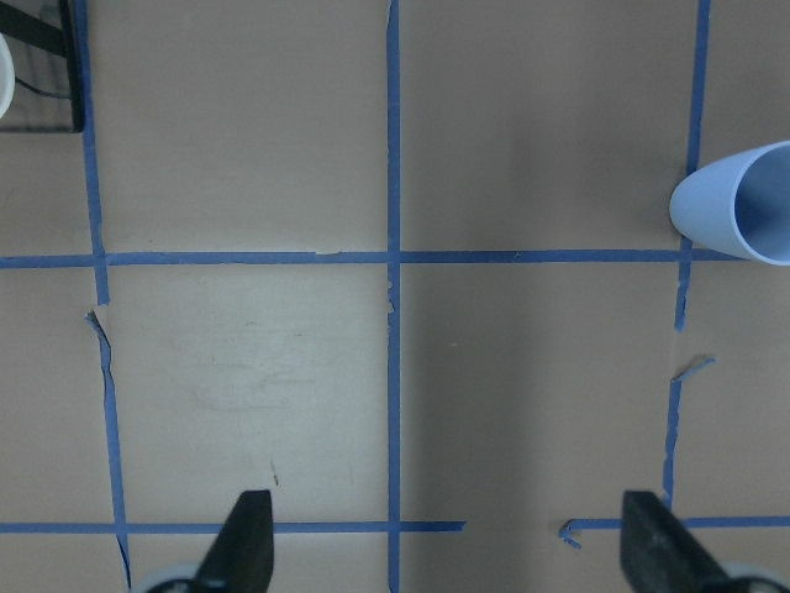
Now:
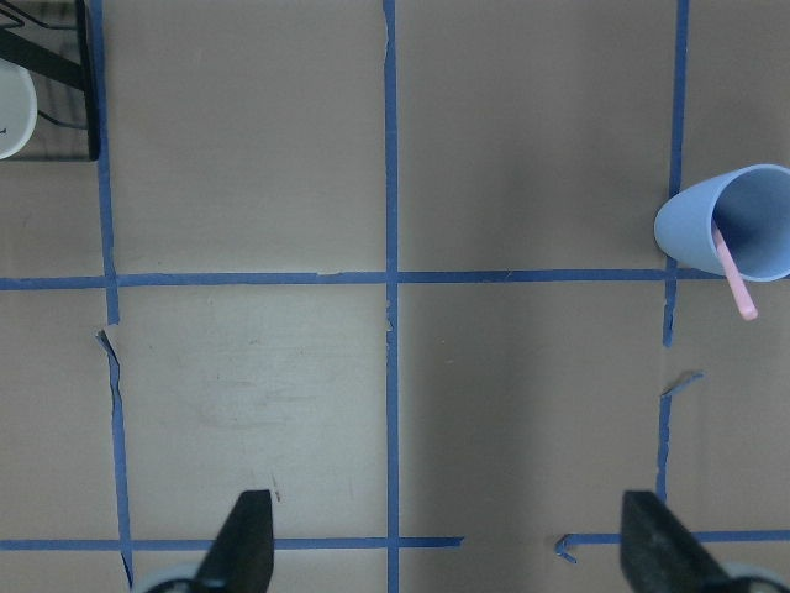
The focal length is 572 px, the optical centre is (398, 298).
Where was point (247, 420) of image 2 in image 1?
[244, 404]
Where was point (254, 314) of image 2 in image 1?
[250, 295]
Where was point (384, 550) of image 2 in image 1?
[384, 534]
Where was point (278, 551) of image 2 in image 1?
[277, 537]
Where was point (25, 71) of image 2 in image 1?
[2, 36]
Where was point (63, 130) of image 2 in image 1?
[45, 100]
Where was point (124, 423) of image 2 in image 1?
[117, 406]
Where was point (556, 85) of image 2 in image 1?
[569, 53]
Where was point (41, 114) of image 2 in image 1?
[20, 82]
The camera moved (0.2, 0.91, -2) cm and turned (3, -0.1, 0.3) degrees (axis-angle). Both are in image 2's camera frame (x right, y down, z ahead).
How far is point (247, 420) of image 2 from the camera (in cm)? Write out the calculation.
Same point in image 1: (244, 404)
Lens distortion: small
With the camera's turn undone = (244, 404) rotated by (-3, 0.1, -0.3) degrees = (244, 436)
Parallax in y = 436 - 420 = 16 px
Pixels from centre = 436 - 298 = 138 px
Depth = (focal length * move down - pixels from centre * move ahead) / parallax = (572 * 0.91 - 138 * (-2)) / 16 = (520.52 - (-276)) / 16 = 796.52 / 16 = 49.8 cm
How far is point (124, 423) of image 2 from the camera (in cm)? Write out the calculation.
Same point in image 1: (117, 406)
Lens distortion: small
With the camera's turn undone = (117, 406) rotated by (-3, 0.1, -0.3) degrees = (116, 439)
Parallax in y = 439 - 423 = 16 px
Pixels from centre = 439 - 298 = 141 px
Depth = (focal length * move down - pixels from centre * move ahead) / parallax = (572 * 0.91 - 141 * (-2)) / 16 = (520.52 - (-282)) / 16 = 802.52 / 16 = 50.2 cm
